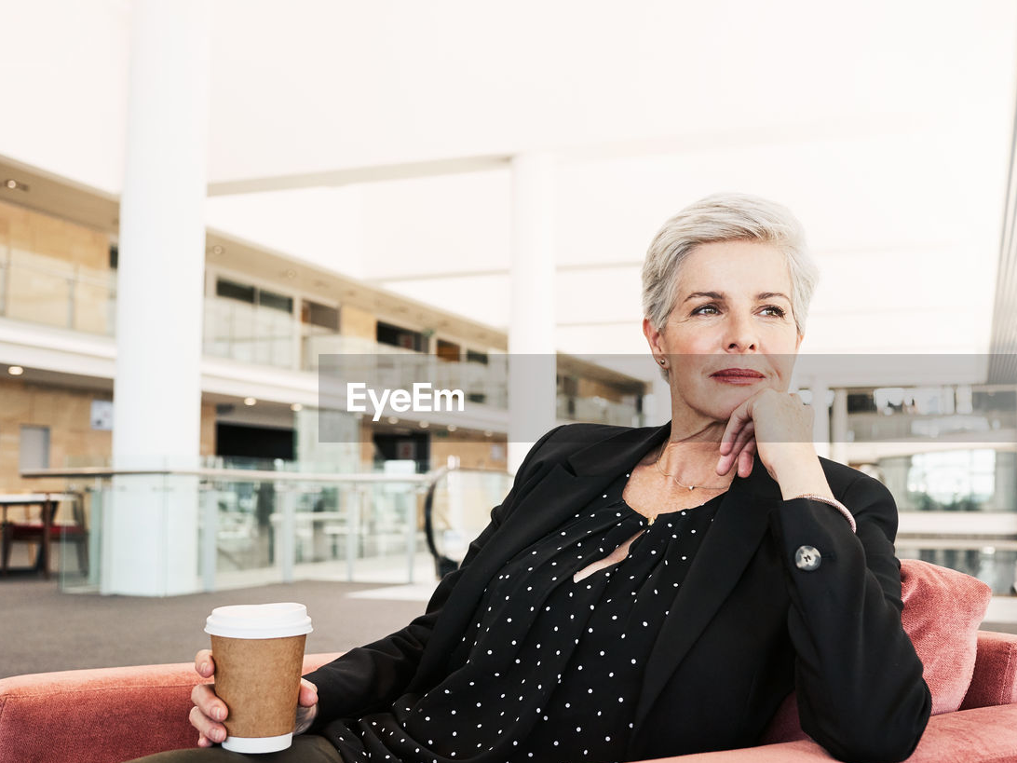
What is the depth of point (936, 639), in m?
1.228
